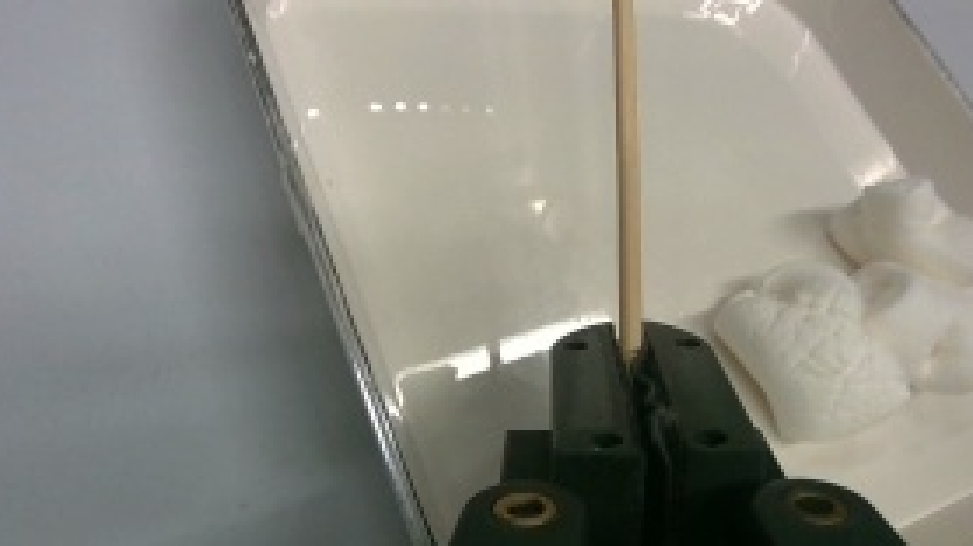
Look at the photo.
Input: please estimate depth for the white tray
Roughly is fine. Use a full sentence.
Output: In this image, the depth of the white tray is roughly 14 cm.
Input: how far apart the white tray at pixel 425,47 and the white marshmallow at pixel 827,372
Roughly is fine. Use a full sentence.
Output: The direct distance between the white tray at pixel 425,47 and the white marshmallow at pixel 827,372 works out to 9 cm.
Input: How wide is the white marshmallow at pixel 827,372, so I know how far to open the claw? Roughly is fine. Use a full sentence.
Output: Measured across, the white marshmallow at pixel 827,372 comes to 2 cm.
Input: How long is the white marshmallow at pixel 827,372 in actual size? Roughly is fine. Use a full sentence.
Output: The object referred to as the white marshmallow at pixel 827,372 is roughly 3 cm long.
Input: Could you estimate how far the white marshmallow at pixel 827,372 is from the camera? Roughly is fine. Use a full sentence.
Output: The white marshmallow at pixel 827,372 has a depth from the camera of 12 cm.
